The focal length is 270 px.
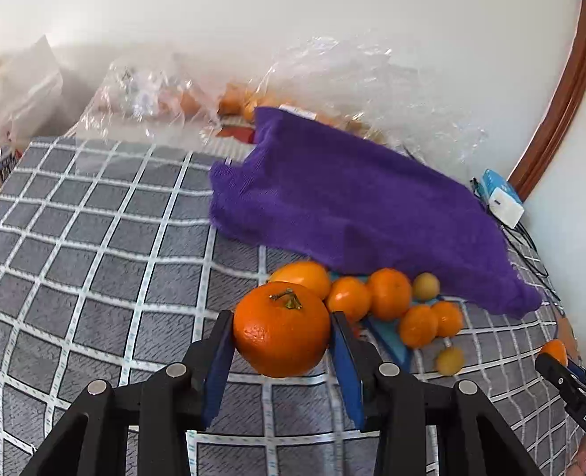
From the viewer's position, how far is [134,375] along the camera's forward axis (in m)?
0.12

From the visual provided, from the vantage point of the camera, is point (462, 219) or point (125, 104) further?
point (462, 219)

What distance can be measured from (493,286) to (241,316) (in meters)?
0.27

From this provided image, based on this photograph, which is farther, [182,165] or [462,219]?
[462,219]

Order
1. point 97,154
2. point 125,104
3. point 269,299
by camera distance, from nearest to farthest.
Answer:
1. point 269,299
2. point 97,154
3. point 125,104

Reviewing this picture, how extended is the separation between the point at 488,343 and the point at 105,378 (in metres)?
0.33

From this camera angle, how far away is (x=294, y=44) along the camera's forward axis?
38.2 cm

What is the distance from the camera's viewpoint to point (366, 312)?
7.27 inches

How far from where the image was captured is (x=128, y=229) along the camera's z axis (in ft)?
0.61

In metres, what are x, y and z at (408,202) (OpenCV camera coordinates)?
(0.153, -0.048, 0.338)

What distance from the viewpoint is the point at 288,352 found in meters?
0.10

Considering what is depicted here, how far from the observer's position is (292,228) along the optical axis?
19.9cm

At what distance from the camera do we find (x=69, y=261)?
14.9 cm

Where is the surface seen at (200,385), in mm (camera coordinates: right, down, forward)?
(-26, 42, 66)

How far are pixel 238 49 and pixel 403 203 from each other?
1.202 ft

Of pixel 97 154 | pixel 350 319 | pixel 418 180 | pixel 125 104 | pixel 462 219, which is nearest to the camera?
pixel 350 319

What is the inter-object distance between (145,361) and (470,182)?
672mm

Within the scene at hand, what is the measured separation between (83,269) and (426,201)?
408 millimetres

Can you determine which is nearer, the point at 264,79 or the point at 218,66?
the point at 264,79

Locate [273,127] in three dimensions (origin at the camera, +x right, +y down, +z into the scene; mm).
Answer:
(-22, -130, 301)

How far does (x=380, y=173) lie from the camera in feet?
1.21

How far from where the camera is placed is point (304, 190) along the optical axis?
27.5 cm

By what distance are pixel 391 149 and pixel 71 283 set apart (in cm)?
40.4
